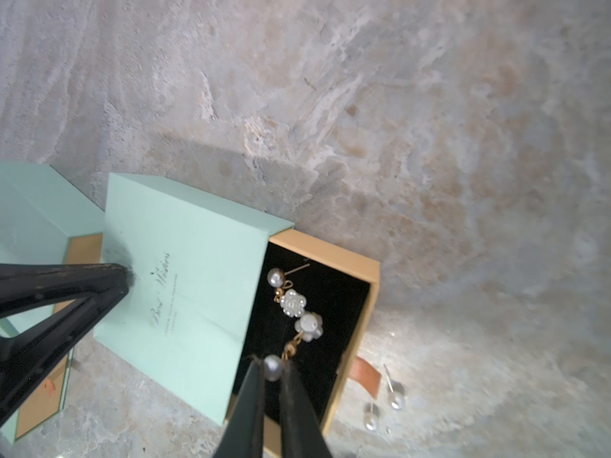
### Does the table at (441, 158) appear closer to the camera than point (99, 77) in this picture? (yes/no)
yes

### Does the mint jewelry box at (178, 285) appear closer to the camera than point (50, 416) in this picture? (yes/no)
yes

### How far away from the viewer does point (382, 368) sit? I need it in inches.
5.2 in

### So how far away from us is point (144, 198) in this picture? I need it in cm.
11.6 cm

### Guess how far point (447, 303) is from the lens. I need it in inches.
4.8 in

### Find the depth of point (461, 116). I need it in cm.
11.3 cm

